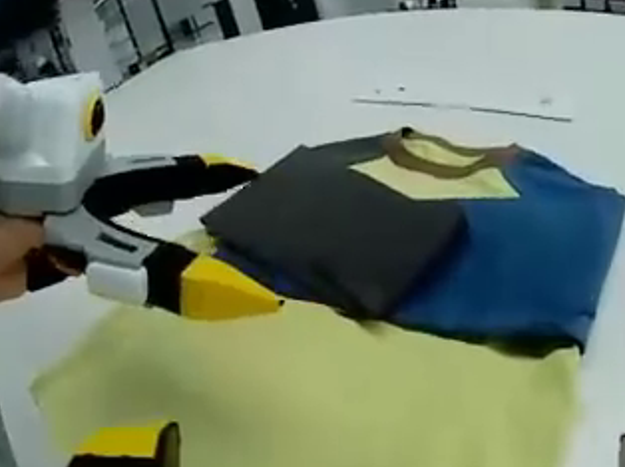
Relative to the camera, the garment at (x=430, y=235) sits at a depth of 28.4 cm.
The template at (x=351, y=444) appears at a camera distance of 19.3 cm.
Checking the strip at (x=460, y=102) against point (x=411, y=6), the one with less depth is the strip at (x=460, y=102).
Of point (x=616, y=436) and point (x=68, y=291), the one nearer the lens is point (x=616, y=436).
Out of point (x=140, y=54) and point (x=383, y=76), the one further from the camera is point (x=140, y=54).
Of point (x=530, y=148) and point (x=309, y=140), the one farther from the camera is point (x=309, y=140).
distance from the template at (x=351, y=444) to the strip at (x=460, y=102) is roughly 41.1 cm
